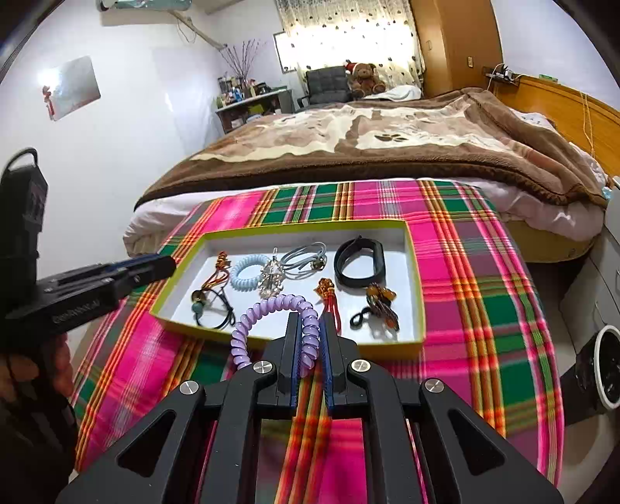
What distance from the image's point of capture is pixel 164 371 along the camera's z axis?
0.665 feet

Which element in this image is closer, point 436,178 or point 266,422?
point 266,422

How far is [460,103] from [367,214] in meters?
1.512

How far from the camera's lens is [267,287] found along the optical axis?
25.1cm

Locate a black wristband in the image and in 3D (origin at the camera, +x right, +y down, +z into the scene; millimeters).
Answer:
[359,264], at (56, 4, 261)

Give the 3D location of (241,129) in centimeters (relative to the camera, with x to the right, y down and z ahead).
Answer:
(-40.6, -79.6, 126.1)

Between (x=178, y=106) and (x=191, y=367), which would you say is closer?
(x=191, y=367)

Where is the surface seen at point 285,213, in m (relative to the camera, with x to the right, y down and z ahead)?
(-0.038, -0.076, 0.380)

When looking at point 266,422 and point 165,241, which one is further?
point 165,241

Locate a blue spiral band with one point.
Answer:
[248, 273]

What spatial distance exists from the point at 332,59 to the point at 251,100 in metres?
0.979

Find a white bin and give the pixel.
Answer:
(608, 368)

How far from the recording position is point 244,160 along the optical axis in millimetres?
791

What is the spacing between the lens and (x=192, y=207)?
0.608 meters

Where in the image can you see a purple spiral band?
[267, 310]

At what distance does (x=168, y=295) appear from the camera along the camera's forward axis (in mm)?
258

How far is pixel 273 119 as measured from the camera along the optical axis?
1524 mm

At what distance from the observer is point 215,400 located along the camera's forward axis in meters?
0.061

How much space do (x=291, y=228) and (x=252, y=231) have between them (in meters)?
0.056

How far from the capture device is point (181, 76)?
1.431m
